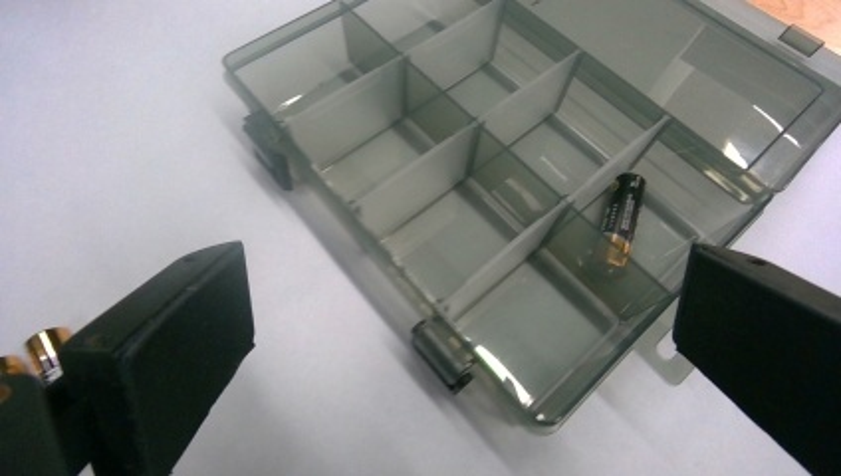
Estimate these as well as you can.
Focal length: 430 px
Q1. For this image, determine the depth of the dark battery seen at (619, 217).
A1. The dark battery seen at (619, 217) is at a depth of 19.0 cm.

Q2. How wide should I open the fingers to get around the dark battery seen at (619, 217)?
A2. The span of the dark battery seen at (619, 217) from edge to edge is 1.3 cm.

